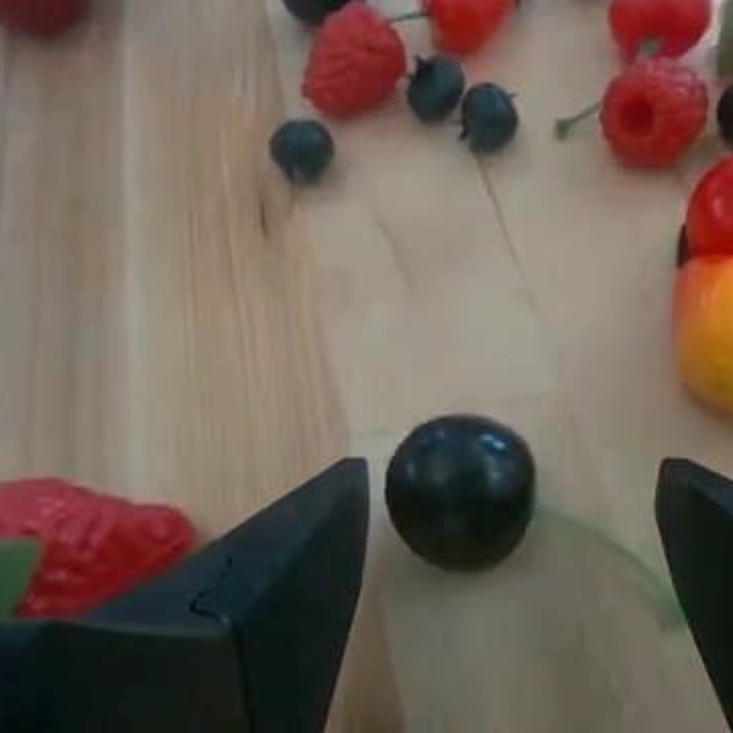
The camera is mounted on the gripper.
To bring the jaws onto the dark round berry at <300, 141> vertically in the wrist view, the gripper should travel 2.1 inches up.
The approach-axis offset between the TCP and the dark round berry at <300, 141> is 2.6 inches.
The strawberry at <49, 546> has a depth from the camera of 3.8 inches.
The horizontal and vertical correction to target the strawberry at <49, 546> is 2.8 inches left and 0.0 inches down.
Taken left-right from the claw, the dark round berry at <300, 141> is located 1.9 inches left.
